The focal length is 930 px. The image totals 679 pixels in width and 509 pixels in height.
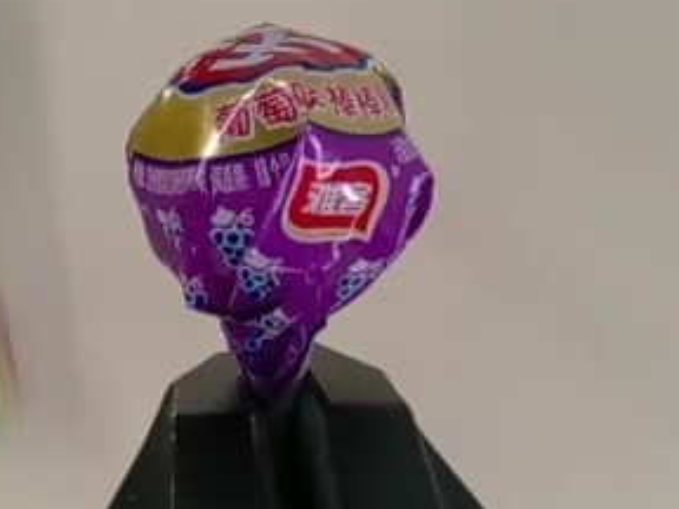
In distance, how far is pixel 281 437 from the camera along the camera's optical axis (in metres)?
0.082

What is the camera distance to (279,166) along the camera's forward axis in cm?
7.8

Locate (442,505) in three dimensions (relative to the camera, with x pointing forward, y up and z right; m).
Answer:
(0.070, -0.019, 0.008)

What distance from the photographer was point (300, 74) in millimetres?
83

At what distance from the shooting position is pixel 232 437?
75 millimetres

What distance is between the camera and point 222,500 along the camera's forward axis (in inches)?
2.66

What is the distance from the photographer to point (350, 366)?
8.8cm

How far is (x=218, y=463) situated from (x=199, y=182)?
0.023 m

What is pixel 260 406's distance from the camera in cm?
8.2

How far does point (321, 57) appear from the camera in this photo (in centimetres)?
8.6

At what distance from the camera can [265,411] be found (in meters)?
0.082

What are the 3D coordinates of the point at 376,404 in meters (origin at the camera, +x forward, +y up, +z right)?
(0.080, -0.013, 0.003)

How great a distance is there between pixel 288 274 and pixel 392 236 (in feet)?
0.034

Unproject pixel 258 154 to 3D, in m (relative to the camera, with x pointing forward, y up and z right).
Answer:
(0.078, 0.008, -0.007)
